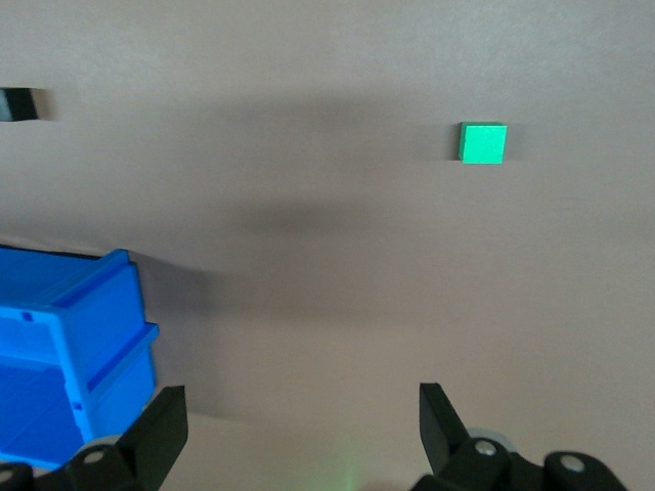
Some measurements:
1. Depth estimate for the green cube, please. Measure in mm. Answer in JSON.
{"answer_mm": 360}
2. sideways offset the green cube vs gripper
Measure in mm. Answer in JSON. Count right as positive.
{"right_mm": 153}
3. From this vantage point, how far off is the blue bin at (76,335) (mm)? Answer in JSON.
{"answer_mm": 423}
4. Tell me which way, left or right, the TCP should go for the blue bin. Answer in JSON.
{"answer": "left"}
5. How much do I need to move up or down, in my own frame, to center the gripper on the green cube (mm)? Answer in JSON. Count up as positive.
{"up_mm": 135}
